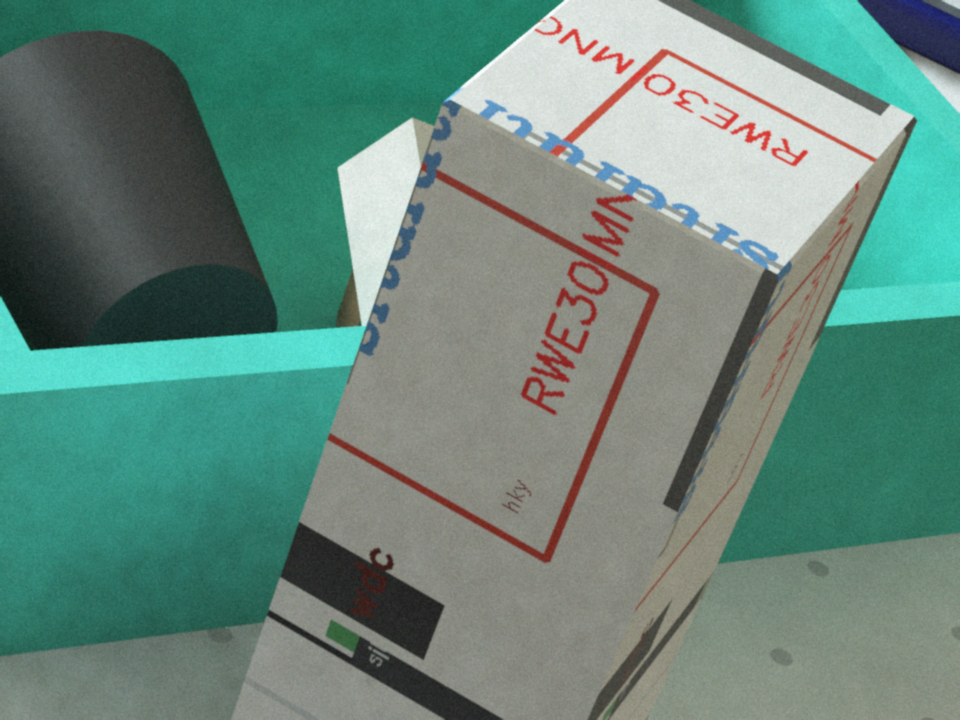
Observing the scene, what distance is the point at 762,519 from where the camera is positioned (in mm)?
761

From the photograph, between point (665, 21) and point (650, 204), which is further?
point (665, 21)

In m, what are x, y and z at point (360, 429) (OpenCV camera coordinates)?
(-0.021, 0.012, 0.556)

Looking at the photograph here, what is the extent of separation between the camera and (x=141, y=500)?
0.655m

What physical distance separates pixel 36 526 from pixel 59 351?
1.54 inches

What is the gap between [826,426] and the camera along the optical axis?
2.452ft

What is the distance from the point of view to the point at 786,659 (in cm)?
74.3

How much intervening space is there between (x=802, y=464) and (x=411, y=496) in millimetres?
215

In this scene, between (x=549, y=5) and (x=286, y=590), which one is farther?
(x=549, y=5)

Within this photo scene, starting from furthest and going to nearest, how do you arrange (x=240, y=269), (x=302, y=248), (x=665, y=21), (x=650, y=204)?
(x=302, y=248), (x=240, y=269), (x=665, y=21), (x=650, y=204)

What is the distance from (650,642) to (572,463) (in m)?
0.064

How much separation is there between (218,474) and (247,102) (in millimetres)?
218

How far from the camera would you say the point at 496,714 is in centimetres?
57.2

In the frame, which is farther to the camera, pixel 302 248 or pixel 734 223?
pixel 302 248

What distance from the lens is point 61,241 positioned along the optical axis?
699 mm

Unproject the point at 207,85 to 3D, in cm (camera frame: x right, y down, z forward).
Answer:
(-7.4, -7.4, 84.5)

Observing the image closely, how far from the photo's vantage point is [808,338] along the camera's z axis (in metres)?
0.576

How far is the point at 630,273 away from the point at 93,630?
205 millimetres

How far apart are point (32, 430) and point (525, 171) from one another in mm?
153

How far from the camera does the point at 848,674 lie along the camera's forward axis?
746 mm

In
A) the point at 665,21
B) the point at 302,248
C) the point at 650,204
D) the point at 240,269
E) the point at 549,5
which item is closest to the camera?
the point at 650,204

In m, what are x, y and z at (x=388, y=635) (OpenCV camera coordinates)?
(-0.017, 0.051, 0.575)

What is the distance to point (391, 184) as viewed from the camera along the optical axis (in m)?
0.716
